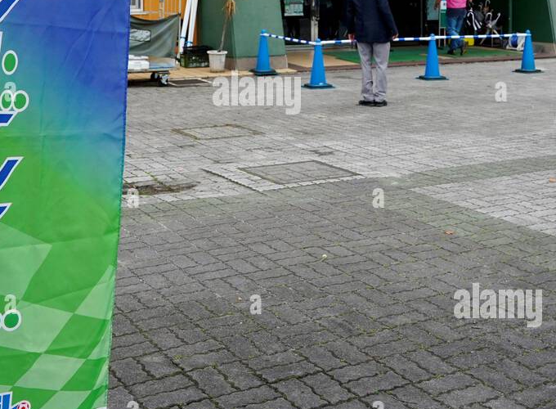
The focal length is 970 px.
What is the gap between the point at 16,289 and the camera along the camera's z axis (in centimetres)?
314

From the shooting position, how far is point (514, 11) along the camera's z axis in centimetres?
2477

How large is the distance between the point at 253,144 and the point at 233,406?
7.21 meters

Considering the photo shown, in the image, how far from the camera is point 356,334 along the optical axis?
5412 millimetres

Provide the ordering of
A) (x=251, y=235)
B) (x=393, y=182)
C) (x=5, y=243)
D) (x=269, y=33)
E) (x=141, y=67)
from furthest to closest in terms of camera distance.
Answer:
(x=269, y=33) > (x=141, y=67) > (x=393, y=182) > (x=251, y=235) > (x=5, y=243)

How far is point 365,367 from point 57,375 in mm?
2019

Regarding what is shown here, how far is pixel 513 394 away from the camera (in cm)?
463

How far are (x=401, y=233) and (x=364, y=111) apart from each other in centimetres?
690

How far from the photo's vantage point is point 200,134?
12.3 meters

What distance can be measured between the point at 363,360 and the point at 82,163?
7.38ft

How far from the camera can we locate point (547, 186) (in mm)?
9110

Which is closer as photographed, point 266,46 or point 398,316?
point 398,316

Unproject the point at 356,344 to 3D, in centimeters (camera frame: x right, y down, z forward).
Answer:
(42, 74, 526)

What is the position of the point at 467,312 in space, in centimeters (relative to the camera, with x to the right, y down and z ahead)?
(110, 62, 573)

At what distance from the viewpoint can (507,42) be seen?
24.8 m

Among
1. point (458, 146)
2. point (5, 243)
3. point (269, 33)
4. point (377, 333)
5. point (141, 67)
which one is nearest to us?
point (5, 243)

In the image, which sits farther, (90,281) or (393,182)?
(393,182)

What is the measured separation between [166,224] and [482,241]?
2.45m

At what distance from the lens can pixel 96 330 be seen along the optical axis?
11.3ft

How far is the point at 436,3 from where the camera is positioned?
25225mm

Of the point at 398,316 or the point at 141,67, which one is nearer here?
the point at 398,316

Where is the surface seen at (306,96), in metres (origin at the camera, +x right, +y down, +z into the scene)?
(0.47, -1.81, 16.14)

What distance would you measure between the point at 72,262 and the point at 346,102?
1216 cm
